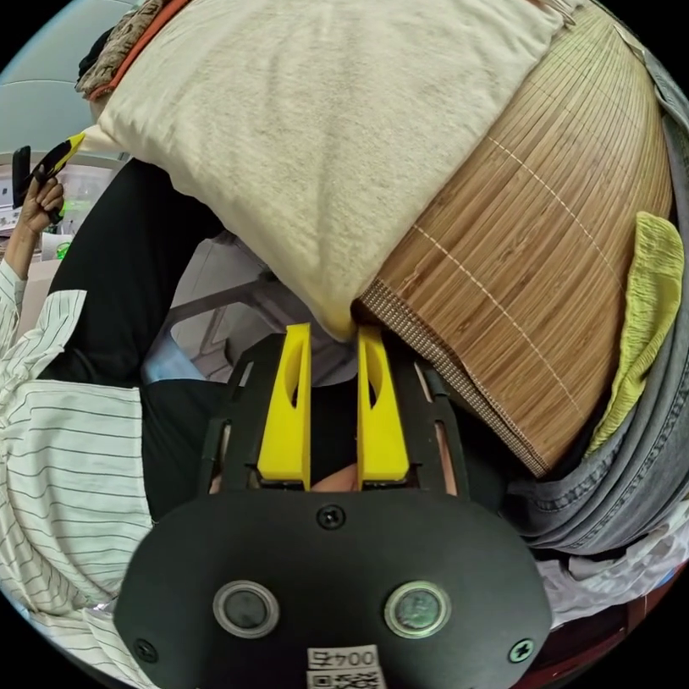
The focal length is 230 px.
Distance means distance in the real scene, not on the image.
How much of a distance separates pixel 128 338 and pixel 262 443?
14.87 inches

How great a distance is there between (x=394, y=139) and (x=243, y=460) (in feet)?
0.52

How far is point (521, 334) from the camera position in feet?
0.36

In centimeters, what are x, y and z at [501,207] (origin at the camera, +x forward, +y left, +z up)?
(9.8, -8.6, 7.2)

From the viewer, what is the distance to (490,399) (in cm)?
12.1

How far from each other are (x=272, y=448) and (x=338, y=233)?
0.10m

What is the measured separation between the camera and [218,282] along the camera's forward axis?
90.0cm

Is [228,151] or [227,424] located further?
[228,151]

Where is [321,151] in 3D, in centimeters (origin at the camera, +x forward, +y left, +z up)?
(10.6, 1.2, 10.8)

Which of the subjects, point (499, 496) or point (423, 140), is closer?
point (423, 140)

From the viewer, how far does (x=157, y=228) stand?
10.38 inches

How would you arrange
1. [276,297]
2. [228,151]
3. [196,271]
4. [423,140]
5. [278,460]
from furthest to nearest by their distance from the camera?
1. [196,271]
2. [276,297]
3. [228,151]
4. [423,140]
5. [278,460]

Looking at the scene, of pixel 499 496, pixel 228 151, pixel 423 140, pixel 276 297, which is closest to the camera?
pixel 423 140

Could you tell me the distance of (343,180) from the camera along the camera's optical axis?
0.350 feet

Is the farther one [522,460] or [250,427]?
[522,460]

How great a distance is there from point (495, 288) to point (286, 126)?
157mm

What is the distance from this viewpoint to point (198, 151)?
124mm

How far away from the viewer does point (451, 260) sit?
11.3 centimetres

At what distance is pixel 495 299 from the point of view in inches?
4.36

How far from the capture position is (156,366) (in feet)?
1.11

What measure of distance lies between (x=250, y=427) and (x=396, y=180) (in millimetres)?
127

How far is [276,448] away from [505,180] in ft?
0.54

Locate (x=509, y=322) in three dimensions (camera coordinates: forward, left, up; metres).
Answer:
(0.111, -0.090, 0.012)
